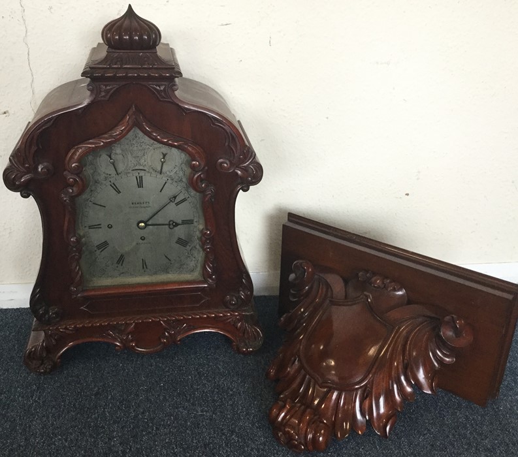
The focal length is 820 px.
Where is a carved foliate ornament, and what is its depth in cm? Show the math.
Pixel: (354, 356)
Opposite edges: (270, 415), (426, 307)
Apparent size = sqrt((426 - 270)^2 + (415 - 307)^2) = 190 px
Physical size ≈ 36.3 cm
Distance from the camera = focal length * physical size / apparent size = 820 * 36.3 / 190 = 156.7 cm
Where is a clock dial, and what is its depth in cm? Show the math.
Pixel: (139, 215)
Opposite edges: (132, 130), (144, 283)
Apparent size = sqrt((144 - 132)^2 + (283 - 130)^2) = 153 px
Physical size ≈ 29.7 cm
Distance from the camera = focal length * physical size / apparent size = 820 * 29.7 / 153 = 159.2 cm
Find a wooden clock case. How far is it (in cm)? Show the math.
Pixel: (58, 181)
Opposite edges: (129, 8), (139, 350)
Apparent size = sqrt((139 - 129)^2 + (350 - 8)^2) = 342 px
Physical size ≈ 64.7 cm
Distance from the camera = focal length * physical size / apparent size = 820 * 64.7 / 342 = 155.1 cm
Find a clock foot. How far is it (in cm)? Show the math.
Pixel: (46, 349)
Opposite edges: (28, 367), (67, 328)
Apparent size = sqrt((67 - 28)^2 + (367 - 328)^2) = 55 px
Physical size ≈ 11.3 cm
Distance from the camera = focal length * physical size / apparent size = 820 * 11.3 / 55 = 168.5 cm
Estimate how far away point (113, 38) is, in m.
1.432
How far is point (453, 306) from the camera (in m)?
1.559
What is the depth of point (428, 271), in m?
1.568
